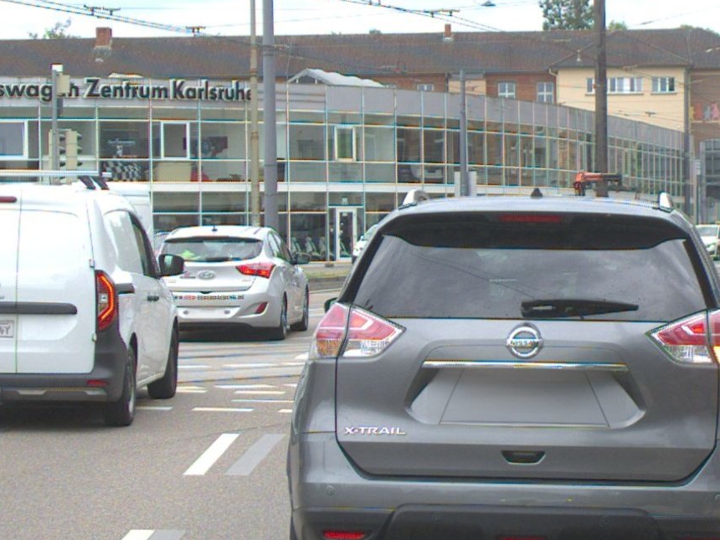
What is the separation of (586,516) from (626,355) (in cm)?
57

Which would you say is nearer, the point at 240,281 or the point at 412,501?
the point at 412,501

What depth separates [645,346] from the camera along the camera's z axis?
32.1 ft

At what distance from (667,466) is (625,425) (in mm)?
201

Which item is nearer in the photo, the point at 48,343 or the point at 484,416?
the point at 484,416

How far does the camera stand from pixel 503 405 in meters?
9.84

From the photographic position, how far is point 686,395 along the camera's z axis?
9820 millimetres

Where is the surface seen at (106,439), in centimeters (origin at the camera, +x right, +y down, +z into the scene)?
(-177, 118, 2003)

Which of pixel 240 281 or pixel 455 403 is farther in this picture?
pixel 240 281

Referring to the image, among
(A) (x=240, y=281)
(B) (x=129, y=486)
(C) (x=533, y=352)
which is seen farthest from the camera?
(A) (x=240, y=281)

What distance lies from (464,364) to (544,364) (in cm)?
28

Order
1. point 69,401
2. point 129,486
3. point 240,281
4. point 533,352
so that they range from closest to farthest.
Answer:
point 533,352
point 129,486
point 69,401
point 240,281

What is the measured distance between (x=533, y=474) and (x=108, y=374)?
10619 mm

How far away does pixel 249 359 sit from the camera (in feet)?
98.2

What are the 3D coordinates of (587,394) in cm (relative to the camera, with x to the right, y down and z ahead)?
(77, 42, 976)

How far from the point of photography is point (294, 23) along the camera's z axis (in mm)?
76210

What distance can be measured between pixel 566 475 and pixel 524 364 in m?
0.40

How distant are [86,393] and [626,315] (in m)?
10.7

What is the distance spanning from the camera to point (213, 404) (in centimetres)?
2327

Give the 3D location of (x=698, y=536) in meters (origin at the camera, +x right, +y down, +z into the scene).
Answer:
(1.15, 0.90, 9.72)

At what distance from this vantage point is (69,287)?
20.1 meters

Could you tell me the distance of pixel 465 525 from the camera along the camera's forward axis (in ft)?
31.9

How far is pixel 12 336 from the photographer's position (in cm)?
2004
